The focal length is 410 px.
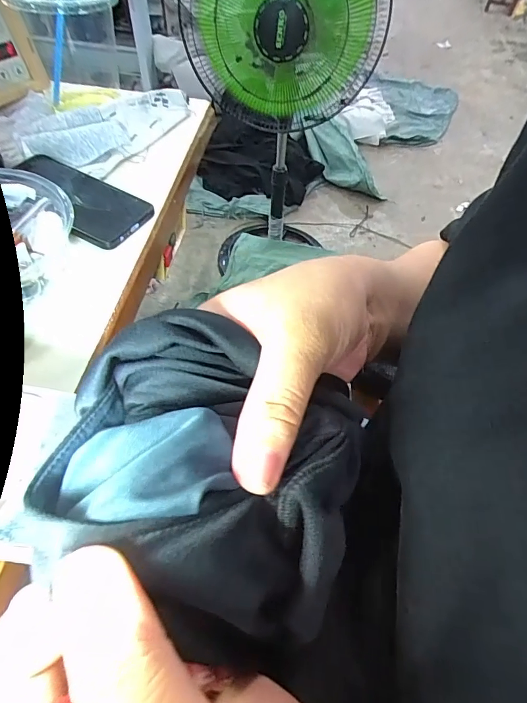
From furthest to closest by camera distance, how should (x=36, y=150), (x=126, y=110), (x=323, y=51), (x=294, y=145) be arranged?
(x=294, y=145), (x=323, y=51), (x=126, y=110), (x=36, y=150)

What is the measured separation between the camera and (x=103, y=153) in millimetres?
491

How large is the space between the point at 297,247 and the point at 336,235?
34.9 cm

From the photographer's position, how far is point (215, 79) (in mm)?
932

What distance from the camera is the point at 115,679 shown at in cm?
9.1

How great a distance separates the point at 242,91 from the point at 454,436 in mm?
1012

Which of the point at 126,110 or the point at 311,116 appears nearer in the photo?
the point at 126,110

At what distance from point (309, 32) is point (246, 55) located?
13.6 cm

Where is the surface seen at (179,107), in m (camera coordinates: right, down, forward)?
(-0.117, -0.341, 0.577)

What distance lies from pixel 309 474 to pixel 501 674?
80 mm

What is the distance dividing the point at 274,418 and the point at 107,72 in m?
2.517

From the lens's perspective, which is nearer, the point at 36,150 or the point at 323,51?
the point at 36,150

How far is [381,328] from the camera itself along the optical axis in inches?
9.16

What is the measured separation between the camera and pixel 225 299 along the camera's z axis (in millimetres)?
185

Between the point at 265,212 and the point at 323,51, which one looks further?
the point at 265,212

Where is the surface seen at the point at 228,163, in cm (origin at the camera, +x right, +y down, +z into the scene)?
(-14.6, -79.0, 173.9)

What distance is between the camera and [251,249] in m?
1.433

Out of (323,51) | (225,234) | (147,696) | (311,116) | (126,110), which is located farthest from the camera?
(225,234)

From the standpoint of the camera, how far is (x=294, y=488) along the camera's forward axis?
0.148m

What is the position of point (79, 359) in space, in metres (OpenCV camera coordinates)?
(-0.150, 0.007, 0.337)

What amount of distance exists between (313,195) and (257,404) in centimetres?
177.3

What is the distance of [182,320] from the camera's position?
0.543ft

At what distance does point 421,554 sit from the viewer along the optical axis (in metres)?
0.162
